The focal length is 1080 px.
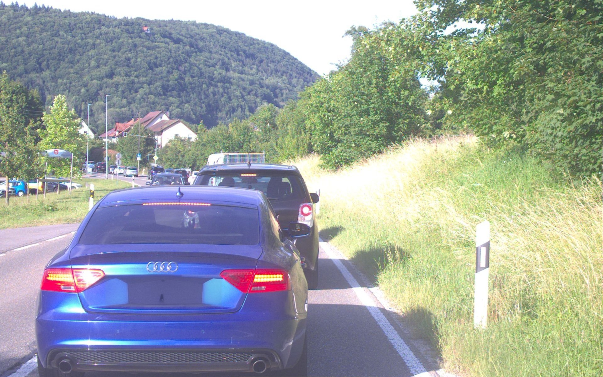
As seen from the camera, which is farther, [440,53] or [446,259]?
[440,53]

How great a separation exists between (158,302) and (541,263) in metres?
6.98

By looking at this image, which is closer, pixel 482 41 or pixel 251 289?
pixel 251 289

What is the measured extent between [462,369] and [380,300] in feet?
15.1

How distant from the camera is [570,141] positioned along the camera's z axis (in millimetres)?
19956

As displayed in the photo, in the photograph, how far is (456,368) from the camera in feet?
27.4

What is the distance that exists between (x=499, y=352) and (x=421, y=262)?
7063 millimetres

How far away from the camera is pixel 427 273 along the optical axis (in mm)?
14321

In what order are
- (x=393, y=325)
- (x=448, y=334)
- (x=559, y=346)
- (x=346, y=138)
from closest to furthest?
1. (x=559, y=346)
2. (x=448, y=334)
3. (x=393, y=325)
4. (x=346, y=138)

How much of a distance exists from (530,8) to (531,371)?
1704cm

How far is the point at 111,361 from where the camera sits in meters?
6.53

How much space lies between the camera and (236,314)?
655cm

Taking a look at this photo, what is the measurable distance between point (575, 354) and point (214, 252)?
301cm

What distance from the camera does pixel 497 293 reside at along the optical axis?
33.7ft

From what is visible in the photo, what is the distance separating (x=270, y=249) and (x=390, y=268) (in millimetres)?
8364

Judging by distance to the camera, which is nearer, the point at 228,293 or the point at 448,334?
the point at 228,293

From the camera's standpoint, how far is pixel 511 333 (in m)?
8.82

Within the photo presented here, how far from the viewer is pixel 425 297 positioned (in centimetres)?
1159

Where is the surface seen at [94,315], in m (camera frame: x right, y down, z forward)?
(-1.25, 0.79, 6.55)

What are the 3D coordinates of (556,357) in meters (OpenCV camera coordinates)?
(1.87, 1.24, 7.81)

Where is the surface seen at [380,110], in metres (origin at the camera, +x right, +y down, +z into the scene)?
(4.27, -3.89, 56.89)

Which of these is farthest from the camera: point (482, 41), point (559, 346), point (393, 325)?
point (482, 41)

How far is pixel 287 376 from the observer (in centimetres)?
709
